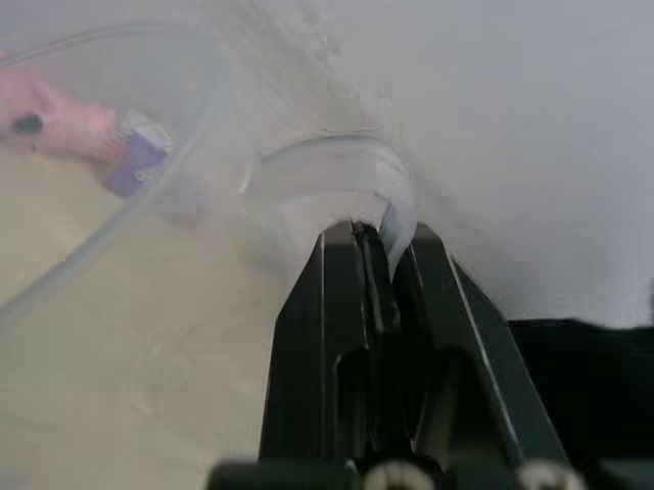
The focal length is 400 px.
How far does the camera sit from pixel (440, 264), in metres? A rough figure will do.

Its depth is about 0.07 metres.

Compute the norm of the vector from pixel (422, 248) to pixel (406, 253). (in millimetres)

3 millimetres or so.

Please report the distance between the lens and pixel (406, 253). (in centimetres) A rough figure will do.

The camera is 7 centimetres from pixel (406, 253).

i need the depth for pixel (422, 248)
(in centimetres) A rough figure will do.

7 centimetres, roughly.

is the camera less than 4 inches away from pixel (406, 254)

yes

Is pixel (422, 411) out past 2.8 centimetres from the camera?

yes

